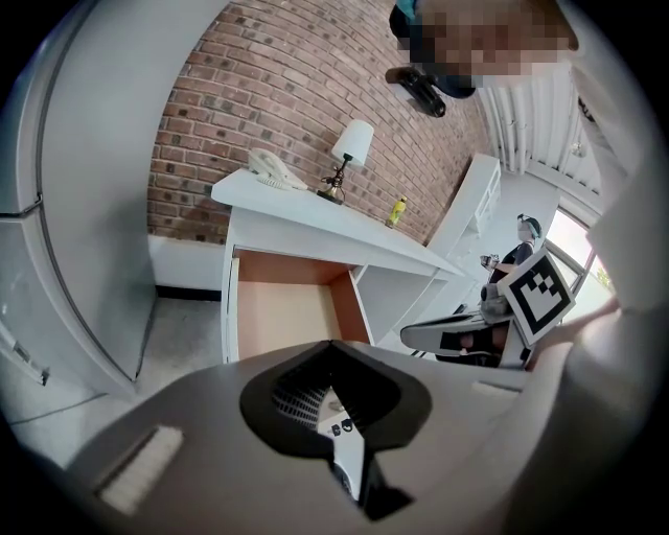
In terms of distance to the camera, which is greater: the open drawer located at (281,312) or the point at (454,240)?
The point at (454,240) is the more distant one.
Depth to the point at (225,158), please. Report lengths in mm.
Its depth is about 512 millimeters.
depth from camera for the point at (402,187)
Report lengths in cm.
Somewhere near 107.0 centimeters.
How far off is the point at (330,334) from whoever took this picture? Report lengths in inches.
Around 16.3 inches.
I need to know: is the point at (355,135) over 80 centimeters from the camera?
No.
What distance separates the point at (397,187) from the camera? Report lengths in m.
Roughly 1.045 meters.
